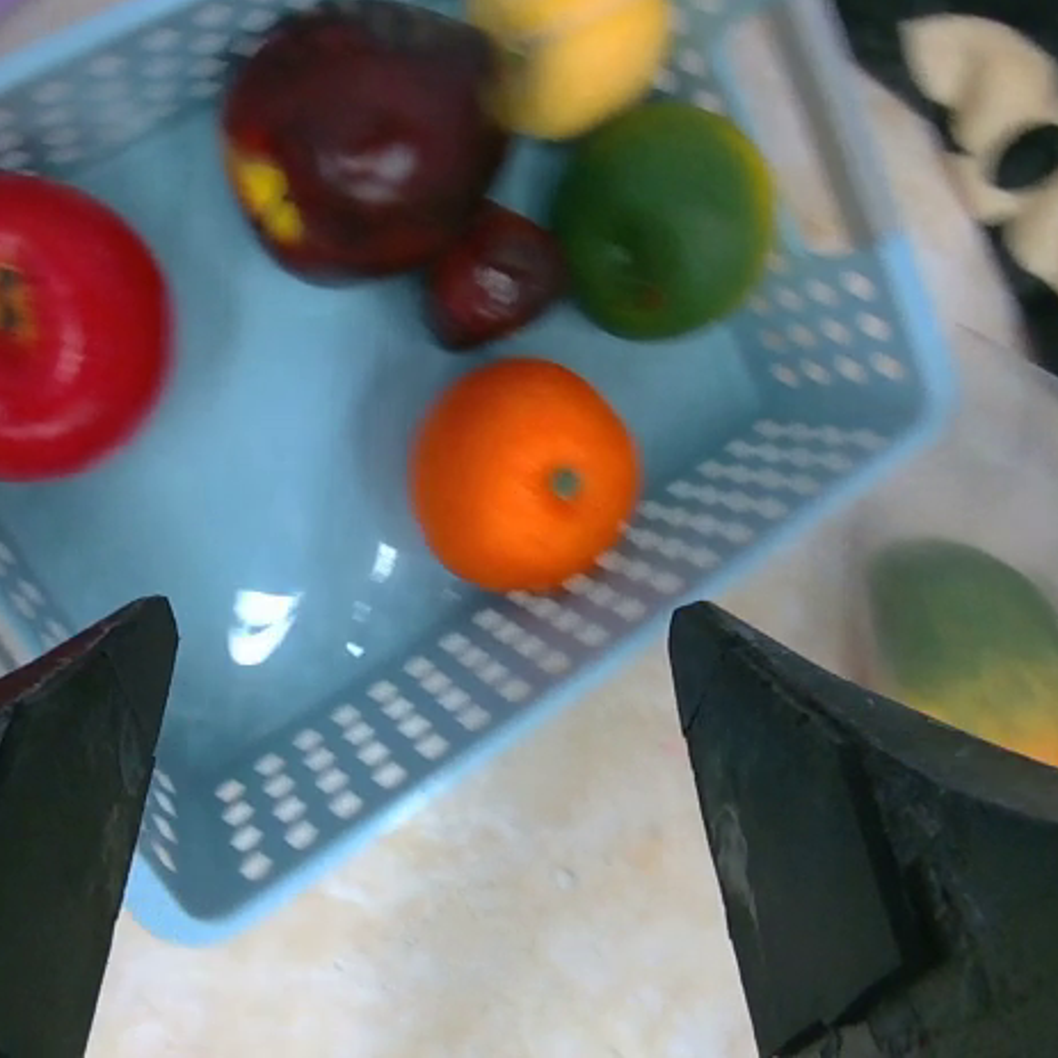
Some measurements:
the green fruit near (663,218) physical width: 6.7 centimeters.
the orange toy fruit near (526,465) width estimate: 7.3 centimeters.
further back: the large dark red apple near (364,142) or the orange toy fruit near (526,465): The orange toy fruit.
